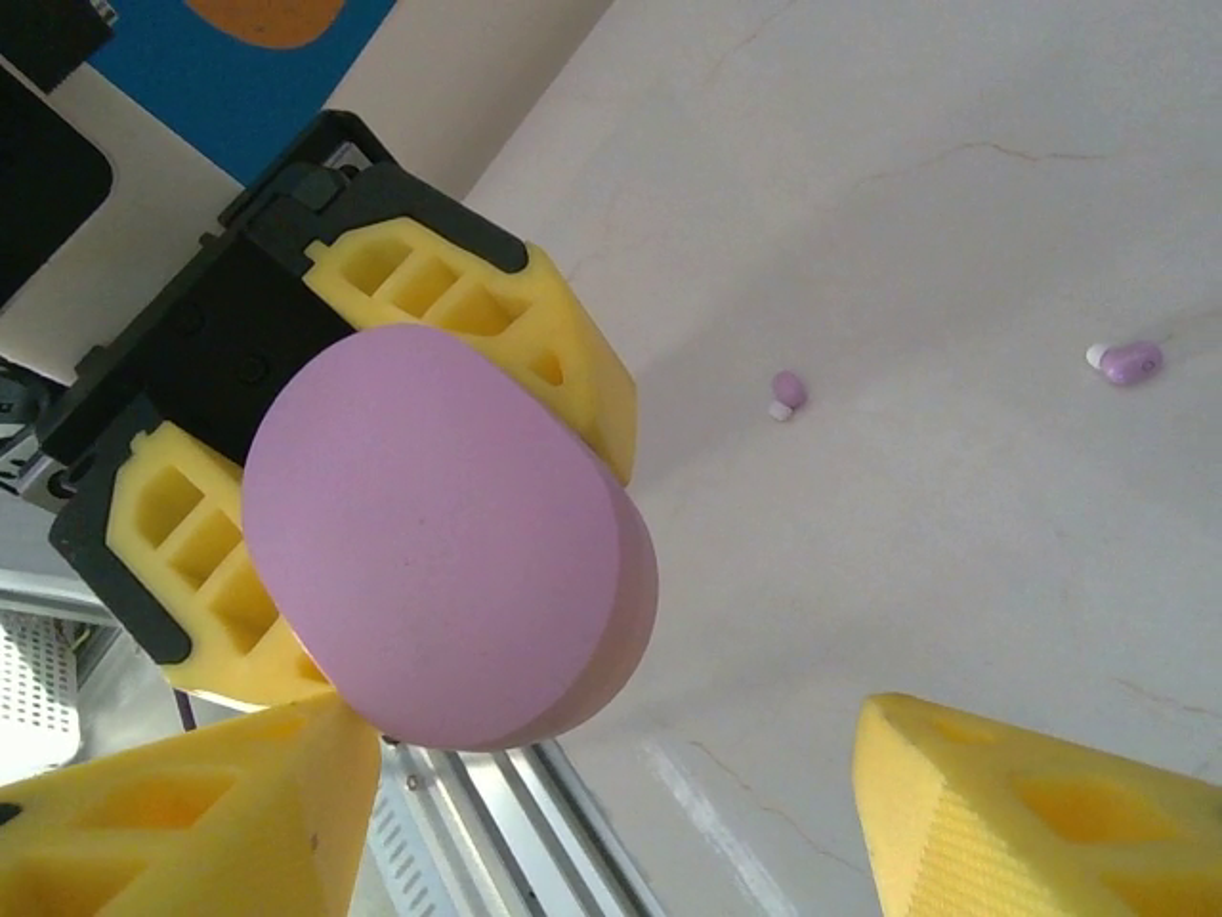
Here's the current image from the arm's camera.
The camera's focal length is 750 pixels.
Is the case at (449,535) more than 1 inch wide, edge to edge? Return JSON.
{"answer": true}
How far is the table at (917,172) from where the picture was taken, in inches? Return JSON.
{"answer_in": 16.9}
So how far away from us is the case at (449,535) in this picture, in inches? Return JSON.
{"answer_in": 3.3}
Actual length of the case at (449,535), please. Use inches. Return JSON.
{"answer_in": 2.3}
